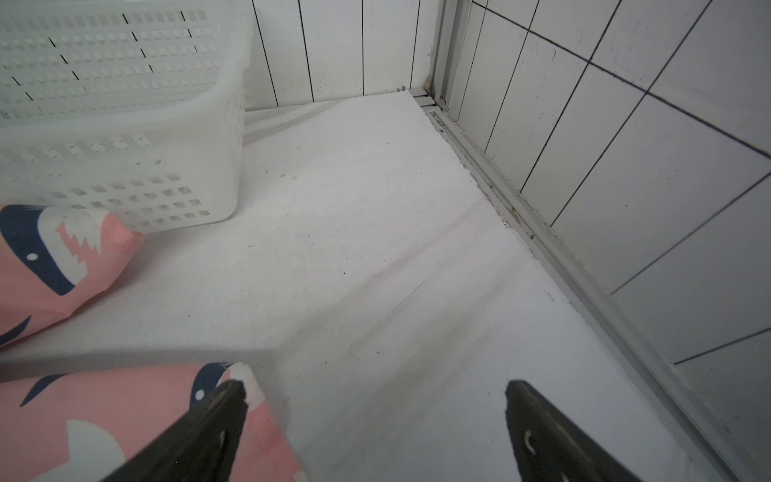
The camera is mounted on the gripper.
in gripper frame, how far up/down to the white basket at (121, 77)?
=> up 10.7 cm
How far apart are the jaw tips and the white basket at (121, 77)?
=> roughly 43.8 cm
